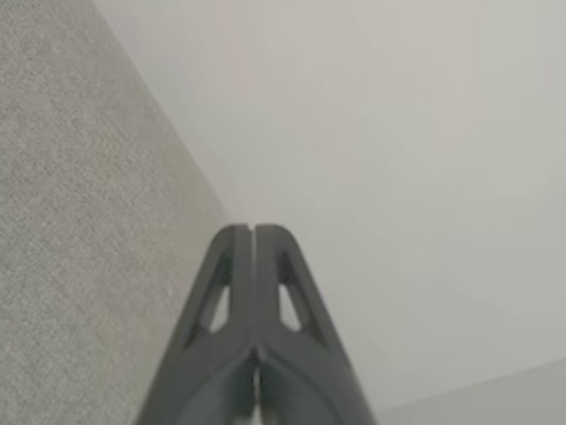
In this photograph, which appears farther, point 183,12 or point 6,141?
point 183,12

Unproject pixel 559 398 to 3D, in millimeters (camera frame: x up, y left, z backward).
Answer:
(-238, -353, -852)

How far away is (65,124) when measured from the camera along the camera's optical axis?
0.319m

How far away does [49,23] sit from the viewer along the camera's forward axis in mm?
347

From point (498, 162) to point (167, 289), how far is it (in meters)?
0.448

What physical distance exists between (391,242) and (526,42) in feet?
0.824

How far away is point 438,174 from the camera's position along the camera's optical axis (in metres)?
0.689

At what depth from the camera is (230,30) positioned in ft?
2.011

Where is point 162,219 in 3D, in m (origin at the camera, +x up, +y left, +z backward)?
(-0.004, 0.069, -0.375)

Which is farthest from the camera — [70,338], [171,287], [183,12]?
[183,12]

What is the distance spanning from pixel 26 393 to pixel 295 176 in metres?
0.486

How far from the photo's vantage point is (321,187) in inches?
27.55

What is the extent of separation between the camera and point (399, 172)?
68.8cm

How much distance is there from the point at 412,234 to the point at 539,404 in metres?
0.313

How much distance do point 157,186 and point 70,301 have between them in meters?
0.134

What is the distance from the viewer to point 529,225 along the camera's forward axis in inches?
28.33

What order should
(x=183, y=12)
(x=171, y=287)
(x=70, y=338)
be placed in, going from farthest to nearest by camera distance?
(x=183, y=12)
(x=171, y=287)
(x=70, y=338)

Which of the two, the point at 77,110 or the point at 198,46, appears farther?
the point at 198,46

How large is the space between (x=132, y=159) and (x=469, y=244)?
0.469 metres

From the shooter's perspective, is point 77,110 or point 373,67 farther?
point 373,67

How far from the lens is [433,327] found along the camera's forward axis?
79.6 centimetres

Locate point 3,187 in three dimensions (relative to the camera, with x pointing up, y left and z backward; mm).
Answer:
(10, 110, -256)

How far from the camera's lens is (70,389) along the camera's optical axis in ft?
0.819
